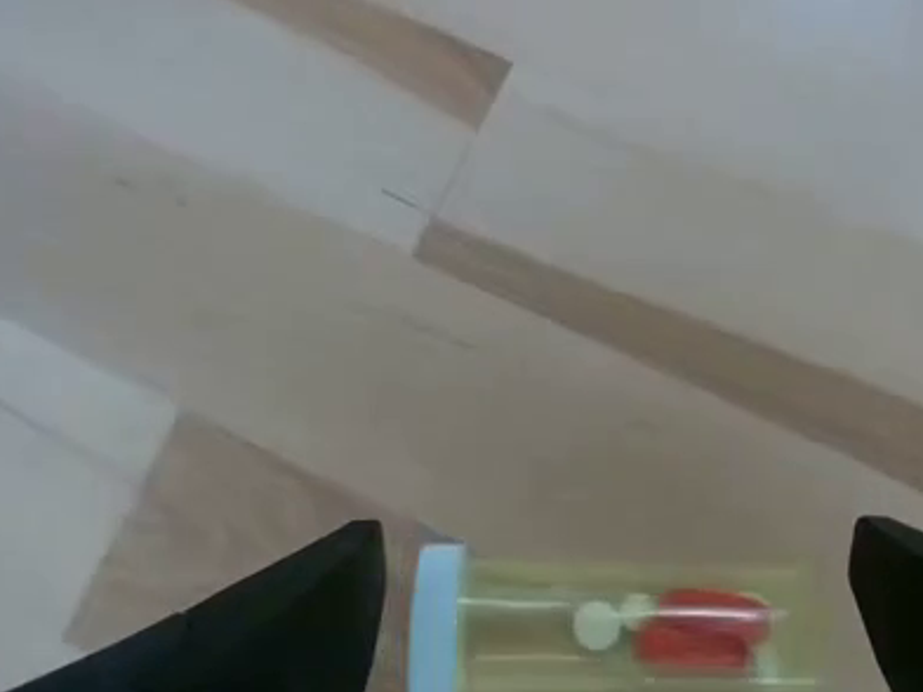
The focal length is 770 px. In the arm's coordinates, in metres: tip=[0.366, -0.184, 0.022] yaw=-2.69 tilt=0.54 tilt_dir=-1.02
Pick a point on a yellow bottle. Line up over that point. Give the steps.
Yellow bottle: at (611, 634)
Where the gripper would land: (624, 557)
Error right in the picture ~ -0.002 m
Error up in the picture ~ -0.013 m
Picture right, in the arm's axes = (cos(yaw), sin(yaw)) = (cos(-2.69), sin(-2.69)) = (-0.900, -0.436)
Picture up, in the arm's axes = (-sin(yaw), cos(yaw)) = (0.436, -0.900)
Move = error right * picture right + error up * picture up = -0.002 * (-0.900, -0.436) + (-0.013) * (0.436, -0.900) = (-0.004, 0.013) m
Goal = tip + move = (0.366, -0.184) + (-0.004, 0.013) = (0.362, -0.171) m
Length of the move = sqrt((-0.004)**2 + 0.013**2) = 0.014 m
Already lined up (within 0.02 m)? 0.014 < 0.02, so yes
